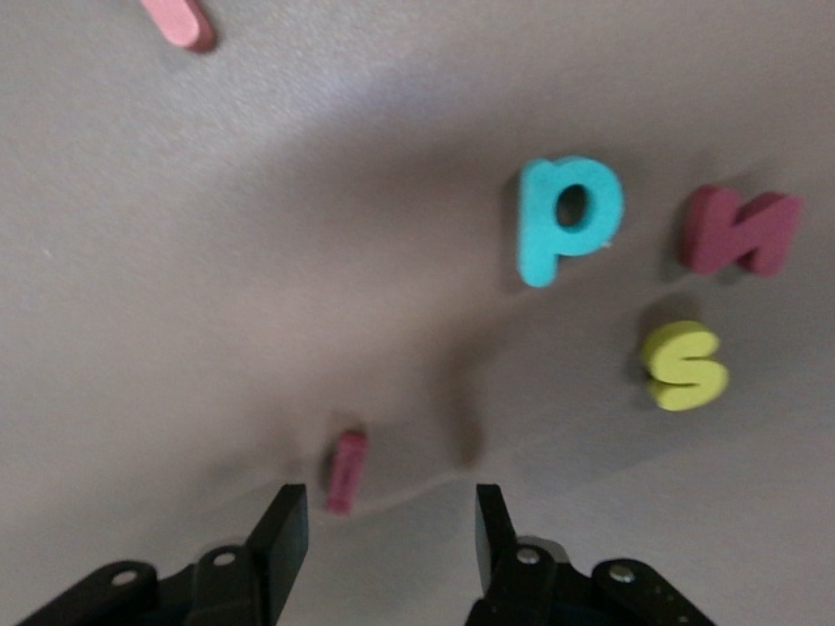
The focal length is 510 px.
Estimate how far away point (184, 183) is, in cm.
12.8
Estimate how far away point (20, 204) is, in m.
0.129
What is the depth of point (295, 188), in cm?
12.9
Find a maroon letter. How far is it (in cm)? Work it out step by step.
Pixel: (739, 231)
Endpoints: (682, 227), (792, 238)
Span in pixels = sqrt((792 - 682)^2 + (238 - 227)^2) = 111 px
True span ≈ 2.8 cm
Distance from the camera = focal length * true span / span in pixels = 510 * 2.8 / 111 = 12.9 cm
